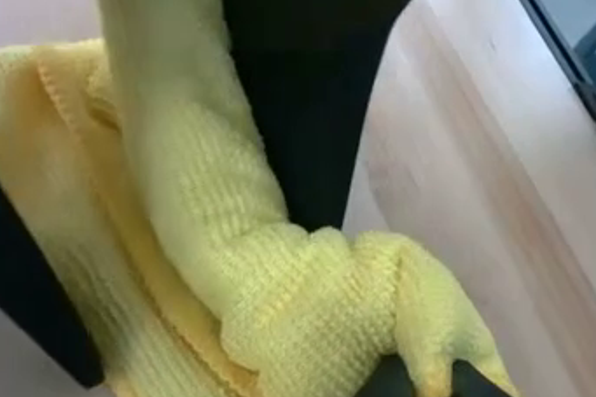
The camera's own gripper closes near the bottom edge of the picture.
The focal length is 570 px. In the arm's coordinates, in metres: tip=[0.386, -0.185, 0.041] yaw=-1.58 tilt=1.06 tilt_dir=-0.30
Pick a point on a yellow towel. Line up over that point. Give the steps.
Yellow towel: at (317, 315)
Going straight down, the gripper lands at: (425, 383)
Error right in the image ≈ -0.025 m
Error up in the image ≈ 0.007 m
Image right, in the arm's axes = (cos(yaw), sin(yaw)) = (cos(-1.58), sin(-1.58)) = (-0.009, -1.000)
Image up, in the arm's axes = (-sin(yaw), cos(yaw)) = (1.000, -0.009)
Move = error right · image right + error up · image up = -0.025 · (-0.009, -1.000) + 0.007 · (1.000, -0.009) = (0.007, 0.025) m
Target = tip + move = (0.386, -0.185) + (0.007, 0.025) = (0.393, -0.160) m
Distance to move = √(0.007² + 0.025²) = 0.026 m
Already lined up (within 0.02 m)? 0.026 ≥ 0.02, so no
